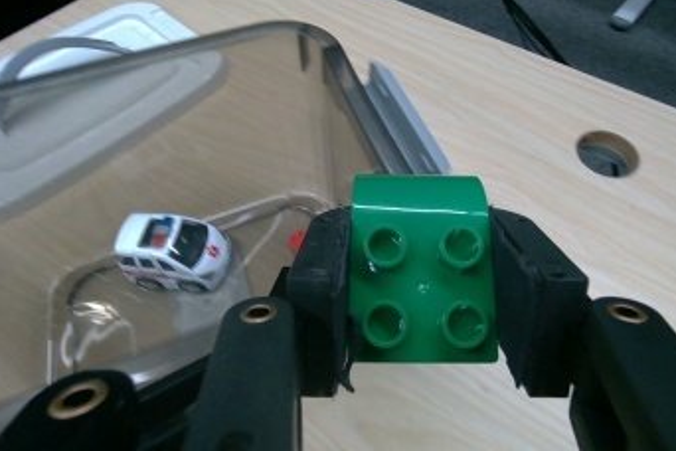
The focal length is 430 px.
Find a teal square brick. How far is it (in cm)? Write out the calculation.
Pixel: (420, 242)
Opposite edges: (423, 177), (423, 360)
Size in pixels = 360 - 177 = 183 px
True size ≈ 4.4 cm
Distance from the camera = focal length × true size / size in pixels = 430 × 4.4 / 183 = 10.3 cm
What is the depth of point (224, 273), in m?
0.282
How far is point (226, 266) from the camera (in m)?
0.283
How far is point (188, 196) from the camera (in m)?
0.317
